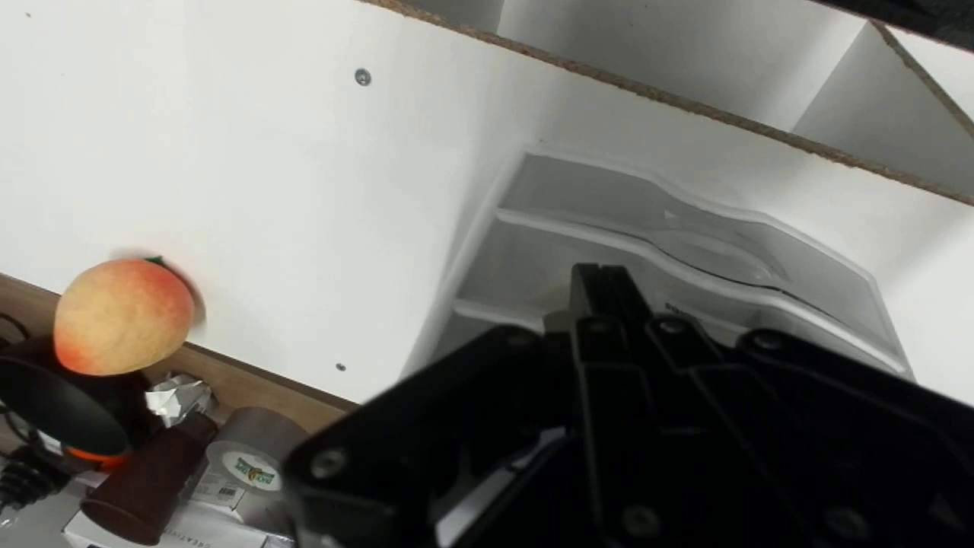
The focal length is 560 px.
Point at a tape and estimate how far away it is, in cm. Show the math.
Position in the image: (259, 436)
Opposite edges: (237, 483), (272, 411)
Apparent span = √((272 - 237)² + (483 - 411)²) = 80 px
True span ≈ 9.0 cm
Depth = focal length · true span / apparent span = 560 · 9.0 / 80 = 63.0 cm
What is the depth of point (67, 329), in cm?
34.5
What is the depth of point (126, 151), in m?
0.320
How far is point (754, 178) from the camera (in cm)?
23.8
